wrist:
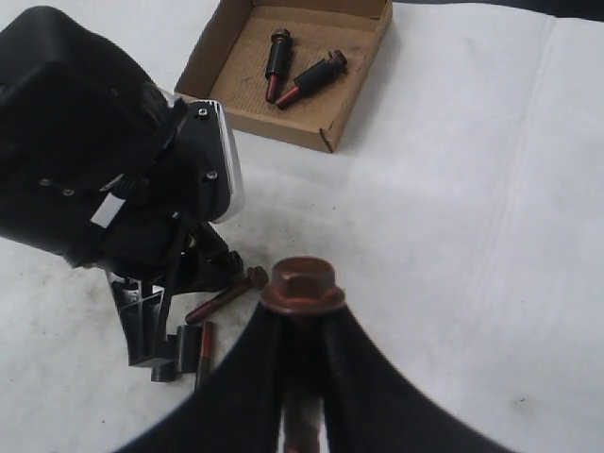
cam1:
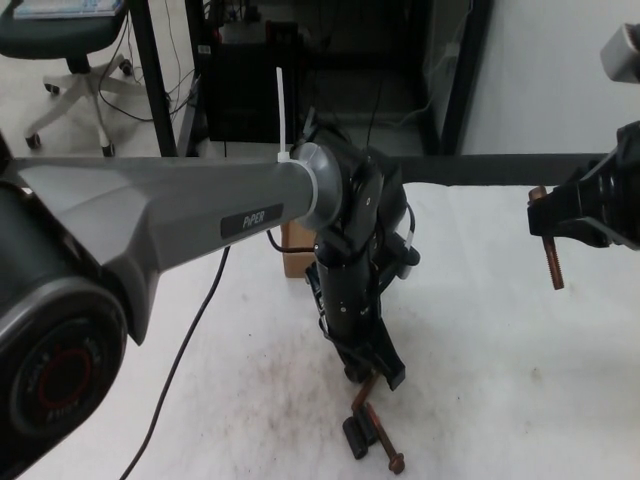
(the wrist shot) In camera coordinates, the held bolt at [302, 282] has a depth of 10 cm.
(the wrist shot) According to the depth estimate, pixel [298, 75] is 44 cm from the camera.
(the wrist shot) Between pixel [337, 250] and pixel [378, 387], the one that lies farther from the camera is pixel [337, 250].
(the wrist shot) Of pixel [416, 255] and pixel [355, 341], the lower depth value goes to pixel [355, 341].
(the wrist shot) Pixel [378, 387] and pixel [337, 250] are 29 cm apart.
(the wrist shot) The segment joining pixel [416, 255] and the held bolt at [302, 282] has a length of 26 cm.
